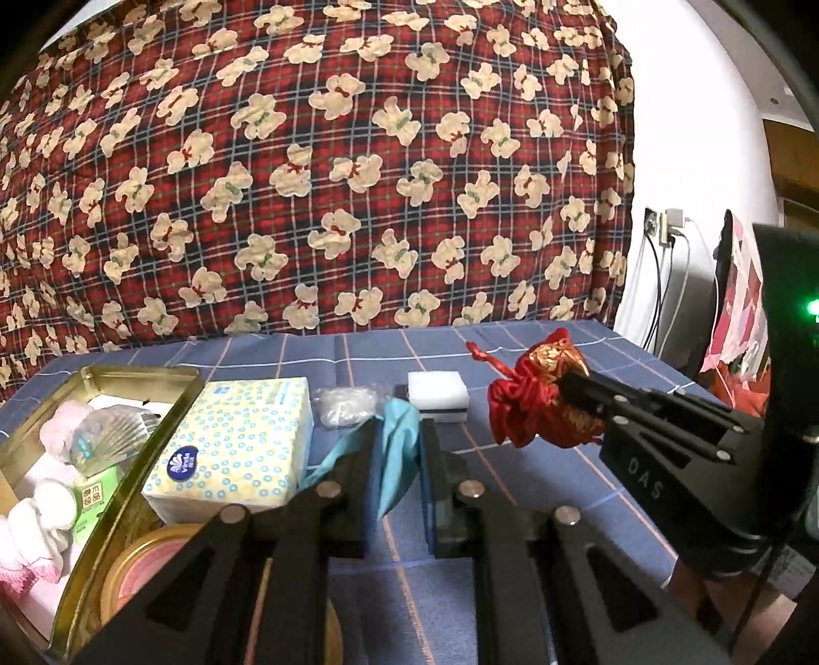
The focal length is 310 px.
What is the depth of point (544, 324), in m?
0.55
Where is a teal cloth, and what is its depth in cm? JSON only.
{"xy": [397, 461], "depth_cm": 10.0}
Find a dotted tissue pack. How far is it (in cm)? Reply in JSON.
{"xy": [236, 450], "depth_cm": 15.7}
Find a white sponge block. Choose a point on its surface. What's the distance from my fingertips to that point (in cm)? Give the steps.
Where the fingertips would meet: at (400, 431), depth ≈ 13.1 cm
White sponge block: at (438, 397), depth ≈ 27.7 cm
Forward = object depth − fingertip depth = 27.7 − 13.1 = 14.6 cm
Right of the fingertips ≈ 3.4 cm
Down from the fingertips ≈ 0.8 cm
Straight-line distance = √(forward² + right² + down²) = √(14.6² + 3.4² + 0.8²) = 15.0 cm
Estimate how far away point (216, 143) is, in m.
0.30
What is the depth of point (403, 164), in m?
0.40
